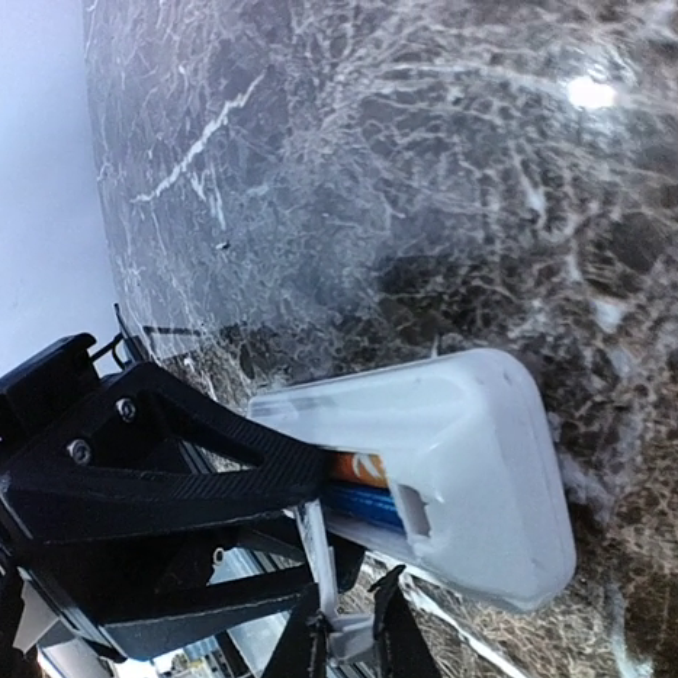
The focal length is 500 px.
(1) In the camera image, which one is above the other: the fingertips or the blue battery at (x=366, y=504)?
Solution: the blue battery at (x=366, y=504)
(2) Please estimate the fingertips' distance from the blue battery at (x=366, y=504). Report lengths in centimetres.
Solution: 2.5
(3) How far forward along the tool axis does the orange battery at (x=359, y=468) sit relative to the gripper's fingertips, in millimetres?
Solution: 26
